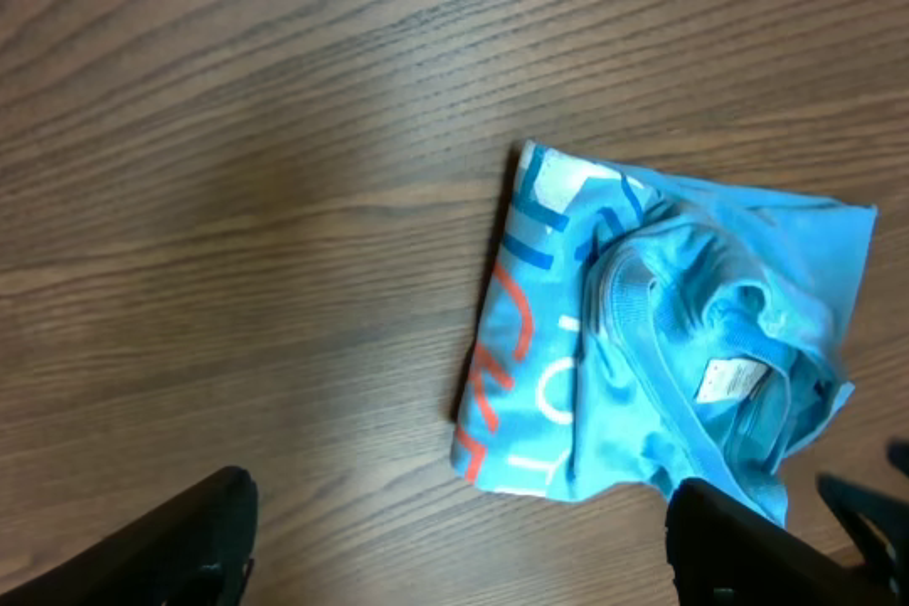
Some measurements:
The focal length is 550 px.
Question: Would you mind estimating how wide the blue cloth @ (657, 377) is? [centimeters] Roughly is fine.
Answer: Just about 21 centimeters.

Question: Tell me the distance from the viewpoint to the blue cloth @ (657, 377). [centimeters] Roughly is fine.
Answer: Around 28 centimeters.

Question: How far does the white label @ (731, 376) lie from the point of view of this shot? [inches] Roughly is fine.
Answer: I'd estimate 12 inches.

